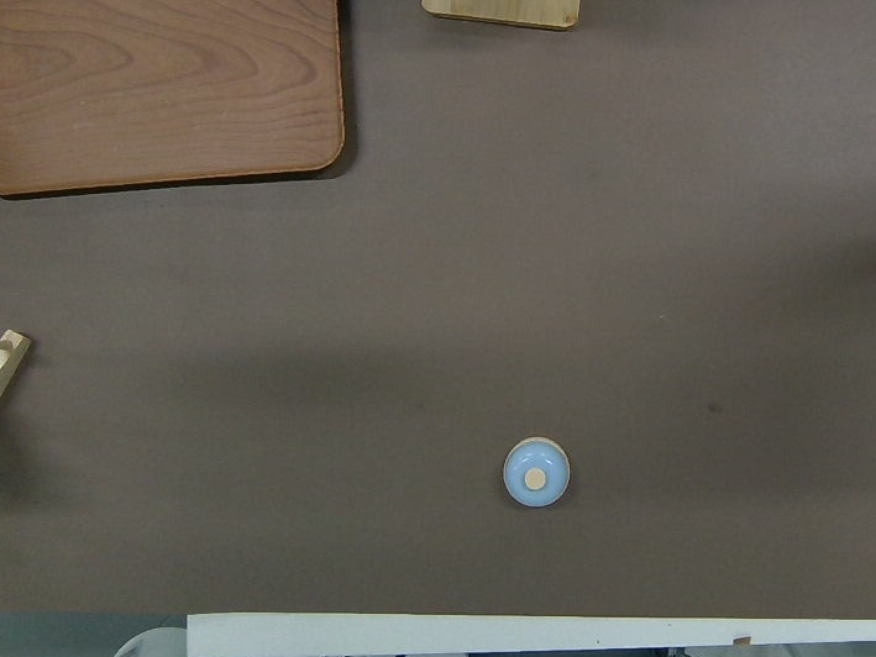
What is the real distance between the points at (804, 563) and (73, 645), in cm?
144.0
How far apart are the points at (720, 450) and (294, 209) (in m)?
0.49
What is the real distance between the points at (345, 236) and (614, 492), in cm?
36.8
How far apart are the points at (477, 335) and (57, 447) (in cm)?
42.0
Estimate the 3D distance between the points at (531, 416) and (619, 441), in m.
0.09
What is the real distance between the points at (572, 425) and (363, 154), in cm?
34.2
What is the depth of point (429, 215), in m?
0.85
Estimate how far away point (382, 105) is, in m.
0.86
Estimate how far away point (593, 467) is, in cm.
83.5
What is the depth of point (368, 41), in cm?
87.2
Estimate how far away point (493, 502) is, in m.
0.83
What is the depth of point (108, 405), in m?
0.83
